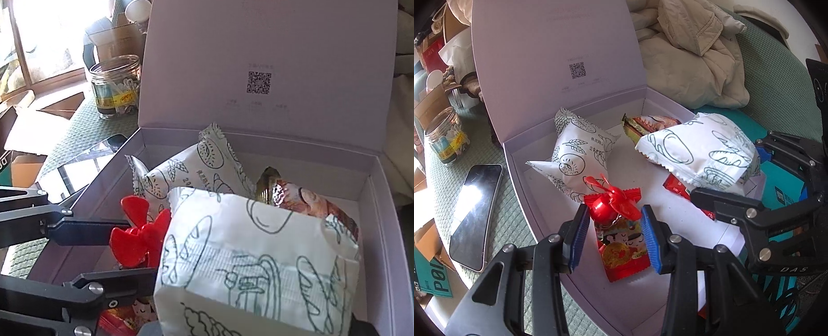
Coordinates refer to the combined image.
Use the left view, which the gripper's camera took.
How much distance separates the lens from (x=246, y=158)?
245 mm

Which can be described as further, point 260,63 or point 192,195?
point 260,63

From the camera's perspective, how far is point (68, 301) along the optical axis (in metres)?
0.093

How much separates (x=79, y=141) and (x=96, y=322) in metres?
0.316

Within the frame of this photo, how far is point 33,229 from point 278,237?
0.461 ft

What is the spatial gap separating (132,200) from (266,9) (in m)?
0.189

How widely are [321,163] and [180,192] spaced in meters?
0.156

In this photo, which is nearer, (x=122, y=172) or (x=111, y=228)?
(x=111, y=228)

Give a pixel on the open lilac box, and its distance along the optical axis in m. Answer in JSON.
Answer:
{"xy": [398, 273], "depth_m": 0.122}

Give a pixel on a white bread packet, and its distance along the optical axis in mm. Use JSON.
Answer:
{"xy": [259, 273], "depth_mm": 76}

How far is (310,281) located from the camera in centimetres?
7.4

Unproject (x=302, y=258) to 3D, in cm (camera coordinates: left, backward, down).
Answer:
(-2.9, -7.8, 2.8)

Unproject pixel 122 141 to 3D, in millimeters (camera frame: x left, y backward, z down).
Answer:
(107, -337, -36)

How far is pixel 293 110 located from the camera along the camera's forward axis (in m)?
0.219

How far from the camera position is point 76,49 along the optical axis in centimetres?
211.5

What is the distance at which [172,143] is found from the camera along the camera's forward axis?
0.262 metres

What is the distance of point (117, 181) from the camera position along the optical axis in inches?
9.20

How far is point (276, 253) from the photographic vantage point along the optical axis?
8.0 centimetres
